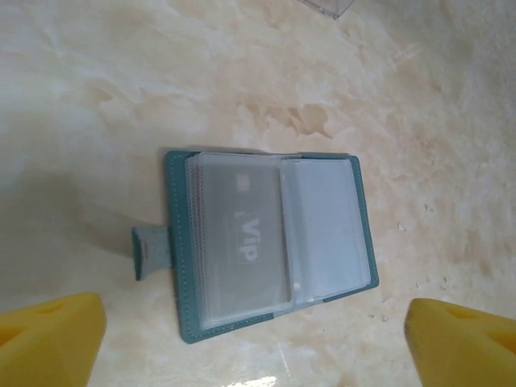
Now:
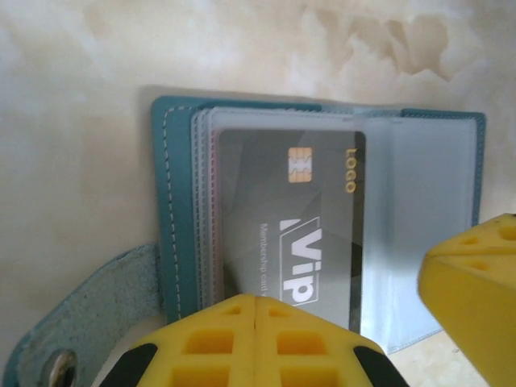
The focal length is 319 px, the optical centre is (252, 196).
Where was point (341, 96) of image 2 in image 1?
[265, 148]
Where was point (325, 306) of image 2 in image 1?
[265, 264]
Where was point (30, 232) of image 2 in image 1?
[104, 216]
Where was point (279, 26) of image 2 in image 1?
[227, 113]
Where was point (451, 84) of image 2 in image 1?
[333, 140]
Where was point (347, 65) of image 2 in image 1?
[266, 131]
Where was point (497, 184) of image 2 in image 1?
[377, 201]
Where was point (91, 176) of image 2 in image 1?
[134, 188]
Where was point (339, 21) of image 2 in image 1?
[260, 109]
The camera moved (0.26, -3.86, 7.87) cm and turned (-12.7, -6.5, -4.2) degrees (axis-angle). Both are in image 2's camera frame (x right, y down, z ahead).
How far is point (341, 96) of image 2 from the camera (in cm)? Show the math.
Match in image 1: (265, 148)
Lens distortion: small
With the camera's turn undone = (265, 148) rotated by (12.7, 6.5, 4.2) degrees = (310, 73)
Shift in x = 310 - 341 = -31 px
Pixels from centre = 310 - 252 = 58 px
Depth = (focal length · move right - pixels from centre · move ahead) / shift = (319 · 0.26 - 58 · 7.87) / (-31) = (82.94 - 456.46) / (-31) = -373.52 / (-31) = 12.0 cm
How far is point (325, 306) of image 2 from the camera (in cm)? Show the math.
Match in image 1: (265, 264)
Lens distortion: small
With the camera's turn undone = (265, 264) rotated by (12.7, 6.5, 4.2) degrees = (299, 195)
Shift in y = 195 - 306 = -111 px
Pixels from centre = 195 - 196 = -1 px
Depth = (focal length · move down - pixels from centre · move ahead) / shift = (319 · (-3.86) - (-1) · 7.87) / (-111) = (-1231.34 - (-7.87)) / (-111) = -1223.47 / (-111) = 11.0 cm
